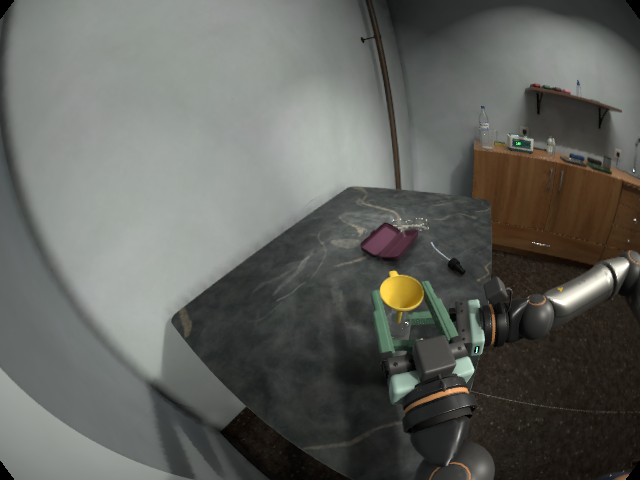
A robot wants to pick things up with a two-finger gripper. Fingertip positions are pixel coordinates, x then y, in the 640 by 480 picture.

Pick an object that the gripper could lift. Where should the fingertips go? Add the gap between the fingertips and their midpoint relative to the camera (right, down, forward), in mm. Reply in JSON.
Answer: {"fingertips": [[443, 263], [470, 277]], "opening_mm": 83, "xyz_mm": [329, 73, 496]}

